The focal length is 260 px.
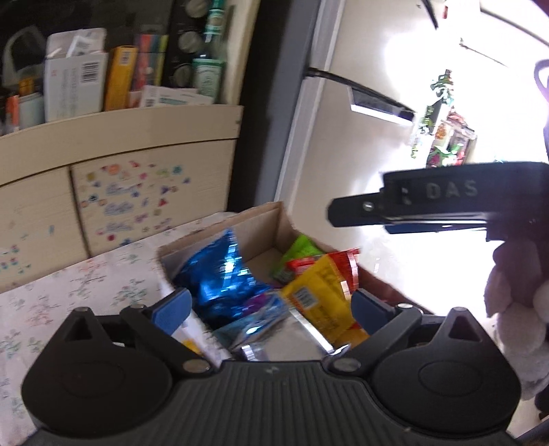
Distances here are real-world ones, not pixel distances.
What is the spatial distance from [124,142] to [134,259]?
6.62 inches

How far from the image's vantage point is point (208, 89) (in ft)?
1.174

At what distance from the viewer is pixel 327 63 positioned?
317mm

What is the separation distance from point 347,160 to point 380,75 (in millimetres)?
199

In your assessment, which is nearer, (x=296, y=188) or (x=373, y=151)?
(x=296, y=188)

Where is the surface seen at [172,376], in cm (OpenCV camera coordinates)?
(-2.8, 4.1, 5.9)

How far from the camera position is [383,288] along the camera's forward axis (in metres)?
0.288

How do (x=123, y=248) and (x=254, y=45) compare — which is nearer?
(x=123, y=248)

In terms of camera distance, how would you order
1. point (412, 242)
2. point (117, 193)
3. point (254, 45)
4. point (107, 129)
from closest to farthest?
1. point (107, 129)
2. point (117, 193)
3. point (254, 45)
4. point (412, 242)

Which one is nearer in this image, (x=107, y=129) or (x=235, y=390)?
(x=235, y=390)

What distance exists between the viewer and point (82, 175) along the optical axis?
0.846 ft

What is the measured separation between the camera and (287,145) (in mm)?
446

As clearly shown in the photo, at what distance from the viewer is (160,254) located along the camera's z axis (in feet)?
0.778

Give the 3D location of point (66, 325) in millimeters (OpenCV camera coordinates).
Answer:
(-74, 34, 65)

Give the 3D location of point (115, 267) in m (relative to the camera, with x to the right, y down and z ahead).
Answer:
(-0.224, 0.053, 0.316)

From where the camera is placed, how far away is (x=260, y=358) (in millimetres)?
180

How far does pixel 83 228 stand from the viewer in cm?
29.3

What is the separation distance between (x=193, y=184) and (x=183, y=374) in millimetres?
377

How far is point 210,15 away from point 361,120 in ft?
1.129

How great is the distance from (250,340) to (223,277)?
0.068 m

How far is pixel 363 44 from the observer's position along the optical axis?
333 millimetres

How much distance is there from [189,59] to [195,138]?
152 mm

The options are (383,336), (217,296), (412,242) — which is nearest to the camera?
(383,336)
